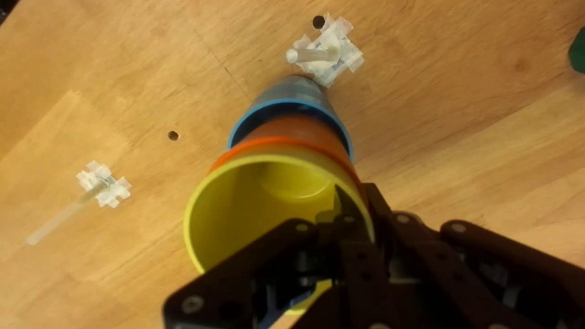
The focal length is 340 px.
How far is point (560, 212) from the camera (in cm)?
29.9
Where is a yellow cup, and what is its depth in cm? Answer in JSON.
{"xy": [271, 186], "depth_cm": 22.5}
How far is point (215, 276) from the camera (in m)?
0.095
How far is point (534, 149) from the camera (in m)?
0.275
